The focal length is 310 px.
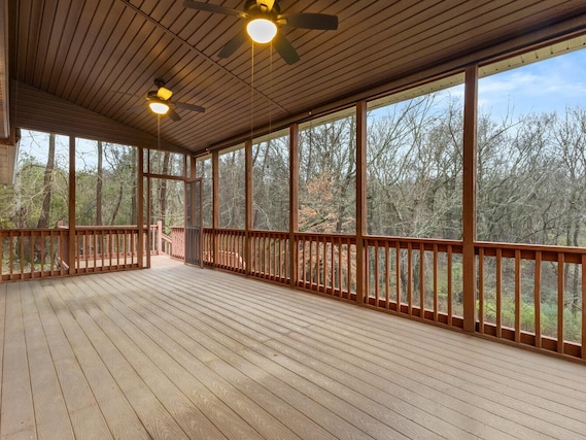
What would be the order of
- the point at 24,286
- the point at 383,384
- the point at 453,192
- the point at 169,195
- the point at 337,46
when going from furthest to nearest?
the point at 169,195, the point at 453,192, the point at 24,286, the point at 337,46, the point at 383,384

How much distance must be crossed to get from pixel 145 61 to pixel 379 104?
3.27 meters

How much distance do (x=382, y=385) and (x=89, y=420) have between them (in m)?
1.75

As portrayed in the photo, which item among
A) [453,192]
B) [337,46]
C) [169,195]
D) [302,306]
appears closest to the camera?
[337,46]

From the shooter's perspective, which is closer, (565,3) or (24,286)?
(565,3)

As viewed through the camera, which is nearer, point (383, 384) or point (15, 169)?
point (383, 384)

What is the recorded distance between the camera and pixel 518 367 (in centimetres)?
239

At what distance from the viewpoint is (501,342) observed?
287 centimetres

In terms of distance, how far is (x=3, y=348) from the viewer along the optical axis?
8.22ft

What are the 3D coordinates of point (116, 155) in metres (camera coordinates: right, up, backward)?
(-5.64, 2.07, -9.63)

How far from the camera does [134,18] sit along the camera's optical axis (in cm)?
340

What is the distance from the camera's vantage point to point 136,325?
10.2 ft

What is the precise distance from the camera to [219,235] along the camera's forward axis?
22.0 feet

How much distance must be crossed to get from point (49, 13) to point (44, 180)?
21.5 ft

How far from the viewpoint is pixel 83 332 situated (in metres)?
2.90

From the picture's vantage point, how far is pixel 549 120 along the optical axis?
5343mm

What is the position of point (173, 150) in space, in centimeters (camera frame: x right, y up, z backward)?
(-283, 163, -716)

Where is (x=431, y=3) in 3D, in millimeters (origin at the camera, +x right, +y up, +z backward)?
(1155, 1817, -2618)

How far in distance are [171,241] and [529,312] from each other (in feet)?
27.9

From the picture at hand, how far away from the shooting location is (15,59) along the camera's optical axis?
14.8 ft

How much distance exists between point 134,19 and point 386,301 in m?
4.40

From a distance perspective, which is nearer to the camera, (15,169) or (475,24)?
(475,24)

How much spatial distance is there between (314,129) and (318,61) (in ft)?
15.6
